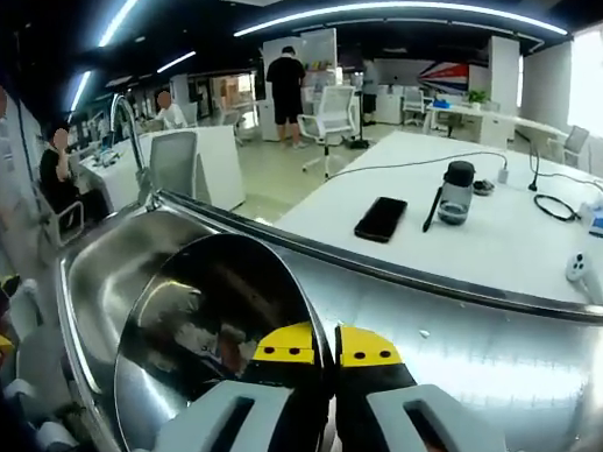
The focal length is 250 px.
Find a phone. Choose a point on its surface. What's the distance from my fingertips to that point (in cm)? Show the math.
Where the fingertips would meet: pixel (351, 304), depth ≈ 12.8 cm
Phone: pixel (377, 226), depth ≈ 49.0 cm
Ahead = object depth − fingertip depth = 49.0 − 12.8 = 36.2 cm
Right of the fingertips ≈ 8.3 cm
Down from the fingertips ≈ -0.9 cm
Straight-line distance = √(ahead² + right² + down²) = √(36.2² + 8.3² + (-0.9)²) = 37.2 cm
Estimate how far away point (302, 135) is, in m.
3.87
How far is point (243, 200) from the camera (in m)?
2.27
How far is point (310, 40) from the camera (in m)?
3.77
